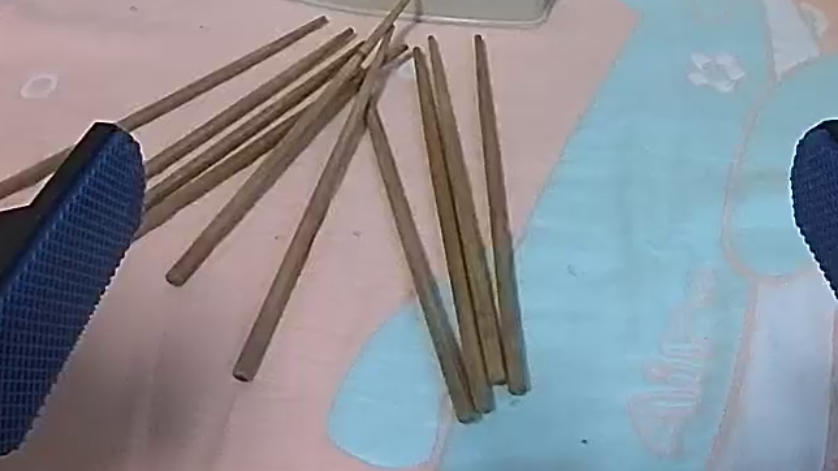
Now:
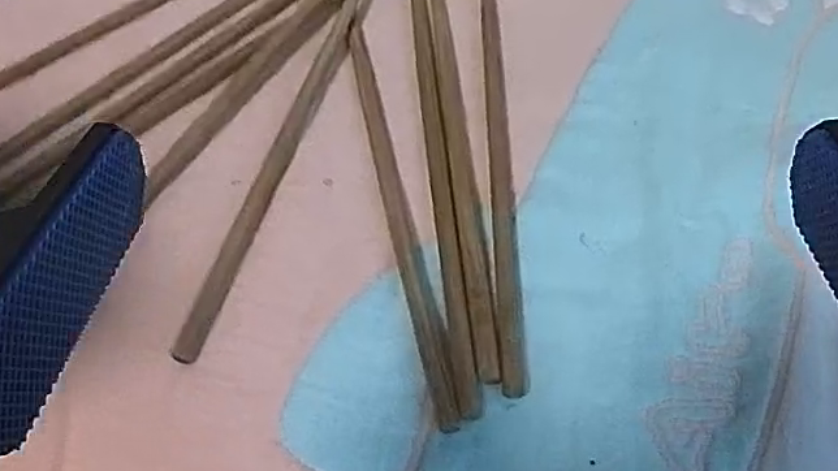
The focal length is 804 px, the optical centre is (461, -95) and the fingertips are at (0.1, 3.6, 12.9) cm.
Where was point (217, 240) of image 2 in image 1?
[266, 283]
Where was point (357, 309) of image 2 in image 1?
[386, 331]
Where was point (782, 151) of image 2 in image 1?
[739, 191]
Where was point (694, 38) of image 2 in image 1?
[662, 105]
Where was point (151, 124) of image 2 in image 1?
[203, 191]
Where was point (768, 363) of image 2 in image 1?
[728, 363]
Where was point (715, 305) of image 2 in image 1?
[683, 318]
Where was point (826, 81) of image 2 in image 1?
[779, 134]
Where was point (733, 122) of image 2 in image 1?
[697, 172]
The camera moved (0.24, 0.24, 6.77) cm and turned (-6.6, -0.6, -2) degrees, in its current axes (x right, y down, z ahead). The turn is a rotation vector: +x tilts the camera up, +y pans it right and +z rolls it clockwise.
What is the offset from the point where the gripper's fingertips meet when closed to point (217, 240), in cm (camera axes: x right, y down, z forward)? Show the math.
In image 1: (266, 283)
Lens distortion: too large to triangulate
Depth by eye: about 26.4 cm
Right of the camera: about -8.8 cm
Down from the camera: about 12.2 cm
From the fingertips = (right, down, depth) - fingertips = (-8.8, 12.2, 26.4) - (0.1, 3.6, 12.9) = (-8.9, 8.6, 13.5) cm
Would the fingertips close on that exact spot? no
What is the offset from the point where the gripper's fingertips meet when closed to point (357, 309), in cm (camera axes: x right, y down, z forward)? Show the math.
In image 1: (386, 331)
Lens distortion: too large to triangulate
Depth by eye: about 24.1 cm
Right of the camera: about -3.5 cm
Down from the camera: about 13.4 cm
From the fingertips = (right, down, depth) - fingertips = (-3.5, 13.4, 24.1) - (0.1, 3.6, 12.9) = (-3.6, 9.8, 11.2) cm
Would the fingertips close on that exact spot? no
